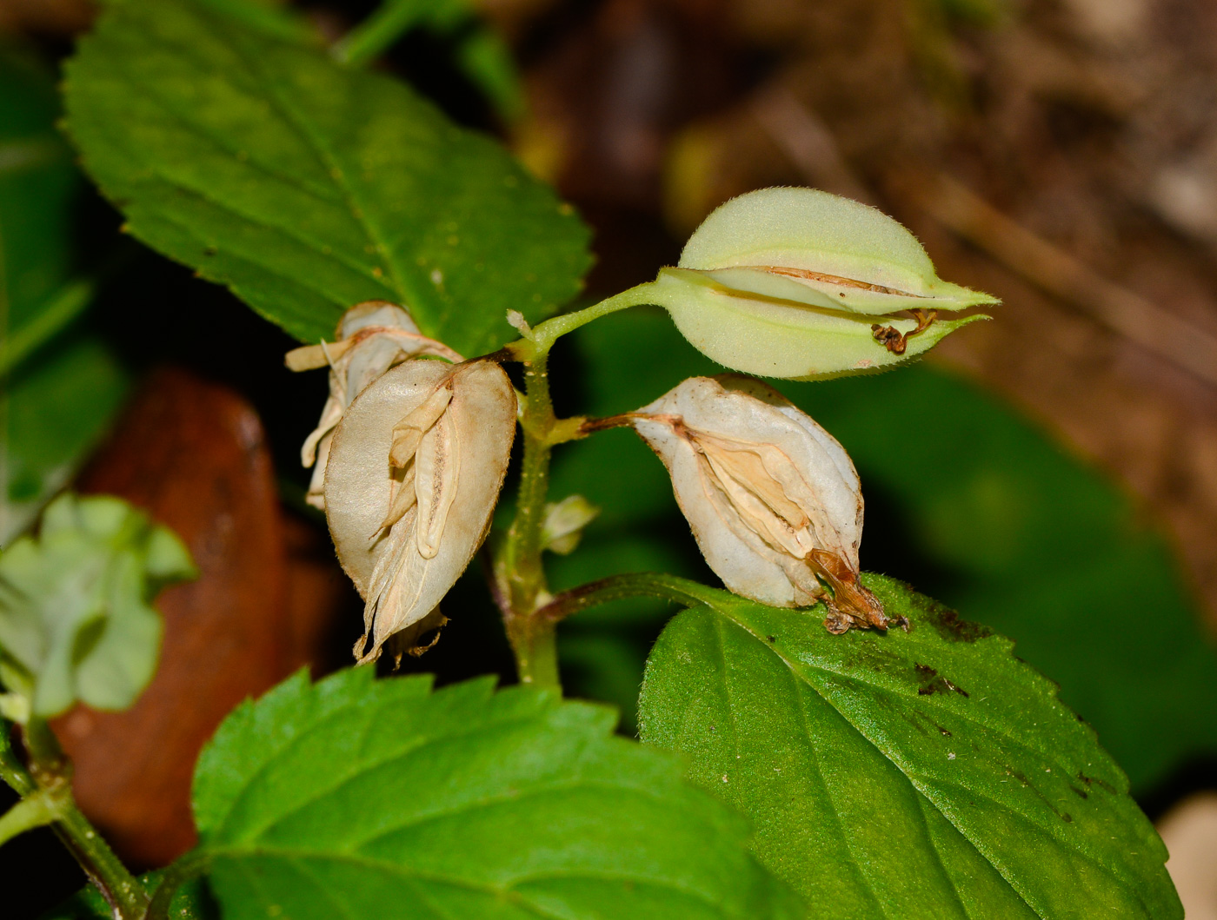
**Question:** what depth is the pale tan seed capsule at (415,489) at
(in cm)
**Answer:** 7.9cm

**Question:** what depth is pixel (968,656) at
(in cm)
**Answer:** 9.1cm

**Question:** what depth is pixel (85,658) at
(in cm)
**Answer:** 7.2cm

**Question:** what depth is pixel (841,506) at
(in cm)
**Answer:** 8.3cm

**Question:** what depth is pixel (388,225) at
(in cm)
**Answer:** 11.2cm

